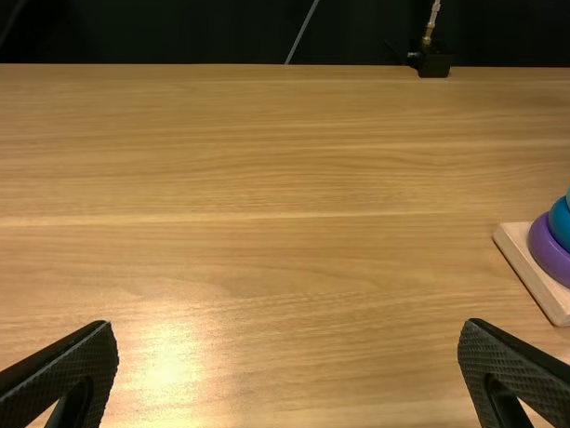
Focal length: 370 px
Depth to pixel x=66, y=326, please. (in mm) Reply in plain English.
Roughly 229 mm.
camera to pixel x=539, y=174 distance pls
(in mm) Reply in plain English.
About 372 mm.
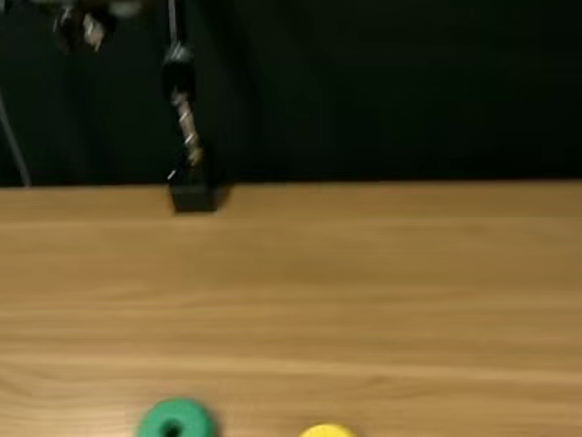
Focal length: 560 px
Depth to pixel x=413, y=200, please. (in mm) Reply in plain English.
Roughly 590 mm.
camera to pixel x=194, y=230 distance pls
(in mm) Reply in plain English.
About 584 mm.
